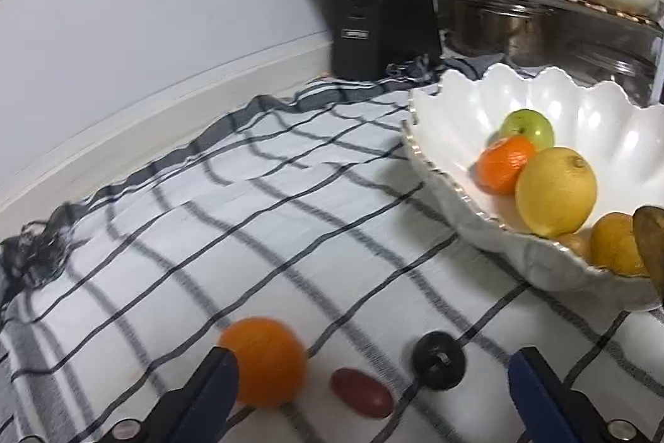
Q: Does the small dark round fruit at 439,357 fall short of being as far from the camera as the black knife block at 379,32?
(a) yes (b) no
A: a
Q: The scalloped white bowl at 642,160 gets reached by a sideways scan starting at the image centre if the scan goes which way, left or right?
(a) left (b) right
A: b
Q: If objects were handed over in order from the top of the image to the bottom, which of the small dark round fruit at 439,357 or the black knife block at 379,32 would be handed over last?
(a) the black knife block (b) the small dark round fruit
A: b
